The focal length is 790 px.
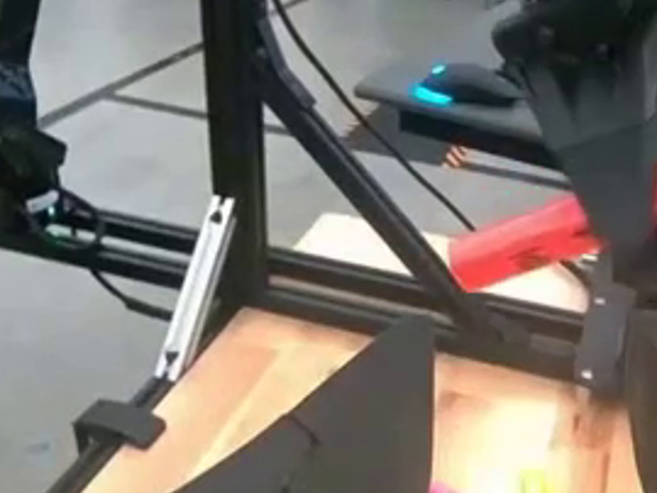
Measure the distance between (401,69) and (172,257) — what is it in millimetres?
459

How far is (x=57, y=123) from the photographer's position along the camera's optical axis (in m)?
3.133

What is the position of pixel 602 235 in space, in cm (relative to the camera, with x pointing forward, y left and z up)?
(20.9, -7.5, 0.3)

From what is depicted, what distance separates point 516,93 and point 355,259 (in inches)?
14.20

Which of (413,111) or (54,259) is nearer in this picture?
(54,259)

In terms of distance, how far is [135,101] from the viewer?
10.870 feet

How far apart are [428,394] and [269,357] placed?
594mm

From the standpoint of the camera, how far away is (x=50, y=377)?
6.265 feet

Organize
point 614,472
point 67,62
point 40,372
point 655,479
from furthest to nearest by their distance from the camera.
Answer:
point 67,62
point 40,372
point 614,472
point 655,479

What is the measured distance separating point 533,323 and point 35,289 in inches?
69.92

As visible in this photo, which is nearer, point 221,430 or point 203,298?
point 221,430

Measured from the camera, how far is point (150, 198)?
2.631 m

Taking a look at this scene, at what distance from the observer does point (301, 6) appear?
14.500 ft

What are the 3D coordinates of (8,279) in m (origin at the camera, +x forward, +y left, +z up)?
(2.248, 0.823, -0.082)

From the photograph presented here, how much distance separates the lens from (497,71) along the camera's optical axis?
1022mm

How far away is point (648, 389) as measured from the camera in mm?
90

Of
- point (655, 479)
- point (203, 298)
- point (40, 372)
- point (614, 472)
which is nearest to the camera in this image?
point (655, 479)

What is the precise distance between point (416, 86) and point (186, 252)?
0.401 meters

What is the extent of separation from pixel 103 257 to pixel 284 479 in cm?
75.0

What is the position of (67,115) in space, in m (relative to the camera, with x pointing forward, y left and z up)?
(3.180, 0.969, 0.502)

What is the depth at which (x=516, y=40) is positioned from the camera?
0.229 meters

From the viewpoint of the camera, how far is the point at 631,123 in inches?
8.15

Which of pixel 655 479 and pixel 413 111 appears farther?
pixel 413 111
